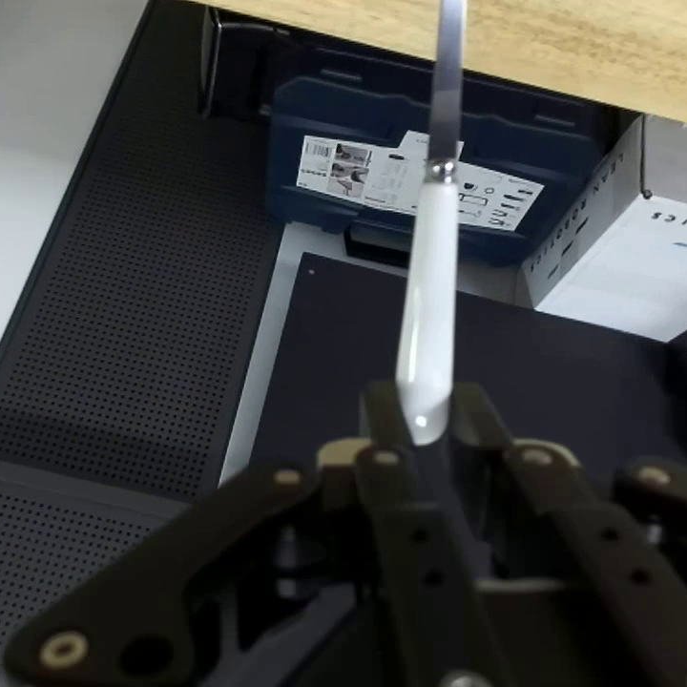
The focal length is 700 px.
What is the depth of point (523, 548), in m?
0.116
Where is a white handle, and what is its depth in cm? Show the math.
Location: (425, 346)
Endpoints: (420, 445), (434, 182)
Span in pixels = √((434 - 420)² + (445 - 182)²) = 263 px
Actual span ≈ 5.9 cm
Depth = focal length · actual span / span in pixels = 700 · 5.9 / 263 = 15.7 cm
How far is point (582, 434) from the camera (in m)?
0.883
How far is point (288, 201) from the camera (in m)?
0.947
